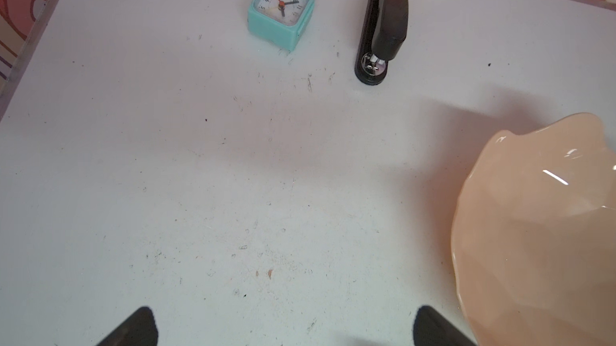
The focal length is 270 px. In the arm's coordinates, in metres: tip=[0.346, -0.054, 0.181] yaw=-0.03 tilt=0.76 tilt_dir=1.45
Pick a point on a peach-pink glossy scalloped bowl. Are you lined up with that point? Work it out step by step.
Peach-pink glossy scalloped bowl: pixel (558, 228)
Spot straight below the gripper: (265, 282)
Gap right in the image ≈ 0.307 m
Gap up in the image ≈ 0.047 m
Image right, in the arm's axes = (cos(yaw), sin(yaw)) = (cos(-0.03), sin(-0.03)) = (1.000, -0.030)
Image up, in the arm's axes = (-sin(yaw), cos(yaw)) = (0.030, 1.000)
Move = gap right × image right + gap up × image up = 0.307 × (1.000, -0.030) + 0.047 × (0.030, 1.000) = (0.308, 0.038) m
New position = tip + move = (0.346, -0.054) + (0.308, 0.038) = (0.654, -0.016) m
Distance to move = √(0.308² + 0.038²) = 0.310 m
Lined up (within 0.02 m)? 0.310 ≥ 0.02, so no
